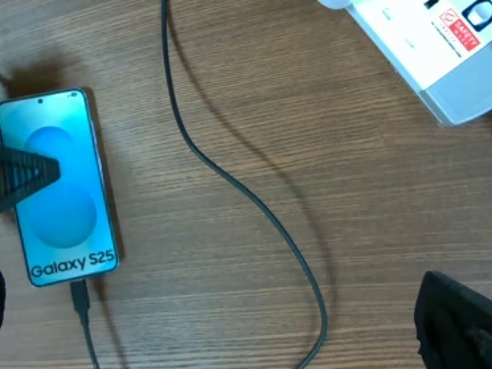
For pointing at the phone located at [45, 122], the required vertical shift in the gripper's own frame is down.
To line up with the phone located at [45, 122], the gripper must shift left.
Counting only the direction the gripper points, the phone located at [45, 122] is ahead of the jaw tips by 0.240 metres.
